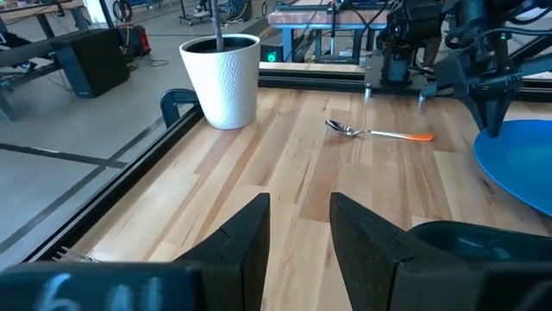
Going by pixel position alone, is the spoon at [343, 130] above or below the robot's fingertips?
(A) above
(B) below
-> A
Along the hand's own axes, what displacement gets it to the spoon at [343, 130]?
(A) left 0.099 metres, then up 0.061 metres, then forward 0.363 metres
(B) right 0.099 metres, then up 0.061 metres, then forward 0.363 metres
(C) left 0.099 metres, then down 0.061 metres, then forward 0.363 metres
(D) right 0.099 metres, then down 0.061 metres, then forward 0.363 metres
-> D
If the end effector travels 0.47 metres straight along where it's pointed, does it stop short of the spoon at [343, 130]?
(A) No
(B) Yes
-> A
